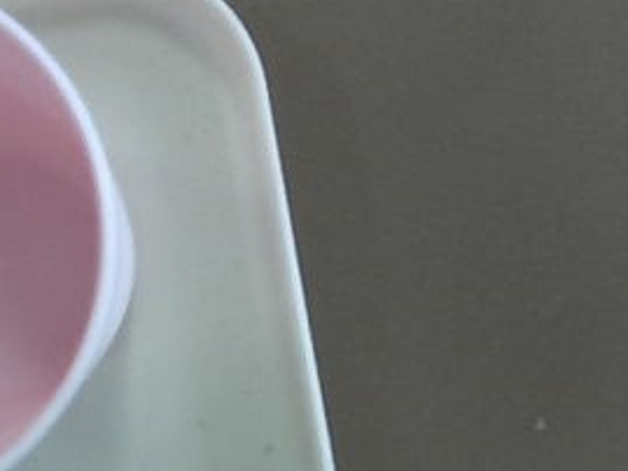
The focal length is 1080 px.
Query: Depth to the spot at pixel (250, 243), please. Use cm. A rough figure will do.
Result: 22
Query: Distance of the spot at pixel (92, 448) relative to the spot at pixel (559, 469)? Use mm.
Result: 93
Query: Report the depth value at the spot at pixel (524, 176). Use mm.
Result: 226
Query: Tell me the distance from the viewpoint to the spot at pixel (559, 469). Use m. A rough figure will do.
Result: 0.22
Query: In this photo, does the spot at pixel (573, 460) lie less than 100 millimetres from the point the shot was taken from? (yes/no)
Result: No
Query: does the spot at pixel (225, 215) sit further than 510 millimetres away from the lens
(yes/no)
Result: No
